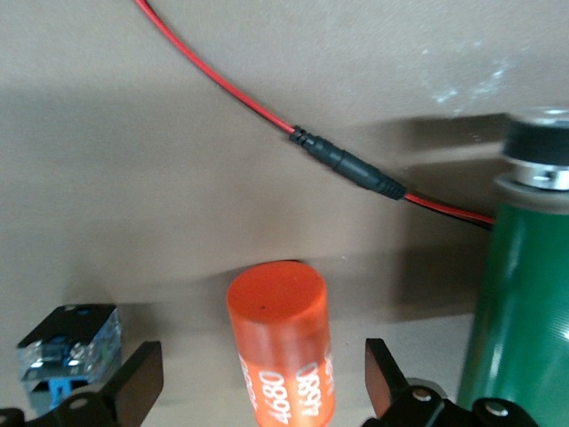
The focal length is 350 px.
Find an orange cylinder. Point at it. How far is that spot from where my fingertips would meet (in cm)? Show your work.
Where the fingertips would meet: pixel (265, 347), depth ≈ 16.4 cm
Orange cylinder: pixel (279, 342), depth ≈ 14.5 cm
Forward = object depth − fingertip depth = 14.5 − 16.4 = -1.9 cm
Right of the fingertips ≈ 0.7 cm
Down from the fingertips ≈ -0.9 cm
Total distance = √(forward² + right² + down²) = √((-1.9)² + 0.7² + (-0.9)²) = 2.2 cm
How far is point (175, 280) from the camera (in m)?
0.178
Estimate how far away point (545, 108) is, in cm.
15.6
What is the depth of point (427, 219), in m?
0.176
